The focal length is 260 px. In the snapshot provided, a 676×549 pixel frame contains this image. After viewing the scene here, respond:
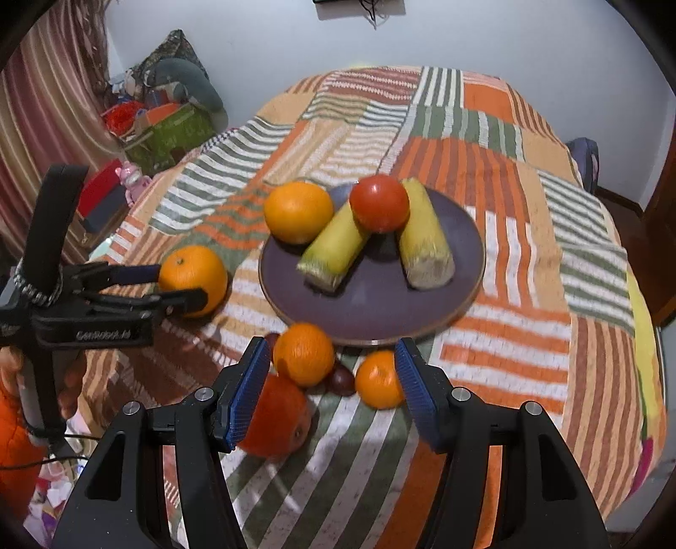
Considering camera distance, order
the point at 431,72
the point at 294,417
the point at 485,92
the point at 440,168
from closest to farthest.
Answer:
the point at 294,417, the point at 440,168, the point at 485,92, the point at 431,72

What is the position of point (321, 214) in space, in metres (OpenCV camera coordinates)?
(-0.008, -0.056, 0.219)

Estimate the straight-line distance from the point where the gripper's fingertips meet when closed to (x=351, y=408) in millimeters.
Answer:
48

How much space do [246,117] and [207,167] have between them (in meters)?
1.32

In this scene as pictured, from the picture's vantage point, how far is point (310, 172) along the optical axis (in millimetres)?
312

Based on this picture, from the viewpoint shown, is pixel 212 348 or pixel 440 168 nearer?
pixel 212 348

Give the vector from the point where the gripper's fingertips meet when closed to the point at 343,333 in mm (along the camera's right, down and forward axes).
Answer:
(7, -1, 40)

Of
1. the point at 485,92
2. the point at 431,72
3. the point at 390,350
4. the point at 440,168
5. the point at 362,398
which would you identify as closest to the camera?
the point at 362,398

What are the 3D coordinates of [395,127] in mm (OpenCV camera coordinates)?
(108, -256, 377)

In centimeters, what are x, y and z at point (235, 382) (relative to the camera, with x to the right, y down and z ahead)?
(-3.2, 3.4, 7.8)

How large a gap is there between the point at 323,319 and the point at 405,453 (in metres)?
0.11

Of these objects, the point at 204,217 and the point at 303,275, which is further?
the point at 204,217

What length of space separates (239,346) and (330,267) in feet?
0.30

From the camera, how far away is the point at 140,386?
0.17 metres

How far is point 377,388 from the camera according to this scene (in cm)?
13.4

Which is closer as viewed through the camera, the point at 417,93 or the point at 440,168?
the point at 440,168

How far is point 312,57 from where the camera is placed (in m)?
0.97

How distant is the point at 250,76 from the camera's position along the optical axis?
109.4 centimetres

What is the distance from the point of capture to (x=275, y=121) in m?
0.44

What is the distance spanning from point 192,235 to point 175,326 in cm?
12.1

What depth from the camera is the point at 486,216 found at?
0.740 feet

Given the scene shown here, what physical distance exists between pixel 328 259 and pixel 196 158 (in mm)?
334

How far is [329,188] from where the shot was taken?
0.970ft

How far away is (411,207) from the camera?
20.2 centimetres

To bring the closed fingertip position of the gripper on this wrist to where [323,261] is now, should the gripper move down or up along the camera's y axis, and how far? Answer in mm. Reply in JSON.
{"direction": "up", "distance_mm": 50}

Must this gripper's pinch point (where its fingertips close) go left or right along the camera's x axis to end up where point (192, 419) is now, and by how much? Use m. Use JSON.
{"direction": "left", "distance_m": 0.040}

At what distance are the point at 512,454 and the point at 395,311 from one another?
134 millimetres
